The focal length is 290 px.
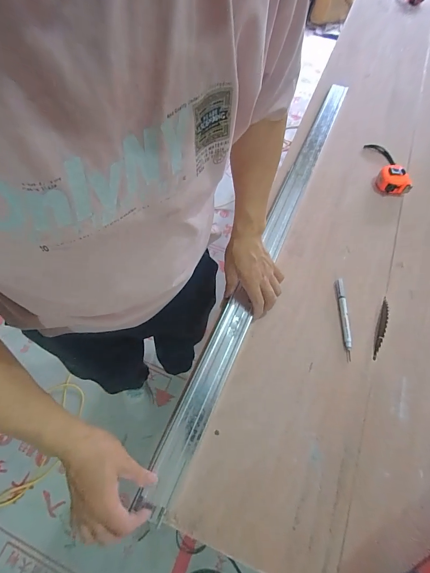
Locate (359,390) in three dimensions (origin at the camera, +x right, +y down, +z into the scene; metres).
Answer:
(0.245, 0.177, 0.494)

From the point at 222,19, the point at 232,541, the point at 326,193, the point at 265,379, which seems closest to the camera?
the point at 222,19

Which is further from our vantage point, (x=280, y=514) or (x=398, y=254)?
(x=398, y=254)

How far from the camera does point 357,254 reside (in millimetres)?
618

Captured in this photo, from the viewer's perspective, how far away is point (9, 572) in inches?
35.83

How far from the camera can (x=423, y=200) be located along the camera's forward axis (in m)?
0.694

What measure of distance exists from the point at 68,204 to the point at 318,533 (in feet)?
1.674

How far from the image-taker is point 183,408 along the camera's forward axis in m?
0.458

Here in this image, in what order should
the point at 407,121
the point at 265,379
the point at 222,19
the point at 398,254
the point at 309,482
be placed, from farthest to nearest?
1. the point at 407,121
2. the point at 398,254
3. the point at 265,379
4. the point at 309,482
5. the point at 222,19

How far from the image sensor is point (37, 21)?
0.139 metres

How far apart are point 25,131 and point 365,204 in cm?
71.4

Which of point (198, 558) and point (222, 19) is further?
point (198, 558)

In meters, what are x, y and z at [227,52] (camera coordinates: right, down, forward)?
(0.009, -0.172, 0.213)

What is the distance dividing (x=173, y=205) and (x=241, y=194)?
0.809 ft

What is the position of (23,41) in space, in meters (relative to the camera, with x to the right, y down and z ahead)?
(-0.093, -0.118, 0.141)

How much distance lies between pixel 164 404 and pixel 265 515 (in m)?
0.805

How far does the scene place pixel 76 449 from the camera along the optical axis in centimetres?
34.3

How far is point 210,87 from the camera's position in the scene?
0.228m

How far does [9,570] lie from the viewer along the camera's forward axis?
0.913m

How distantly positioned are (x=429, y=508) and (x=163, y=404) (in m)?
0.901

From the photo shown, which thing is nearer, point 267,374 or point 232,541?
point 232,541

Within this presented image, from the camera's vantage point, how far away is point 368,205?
69.4 cm

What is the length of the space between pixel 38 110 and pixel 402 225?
0.719 m
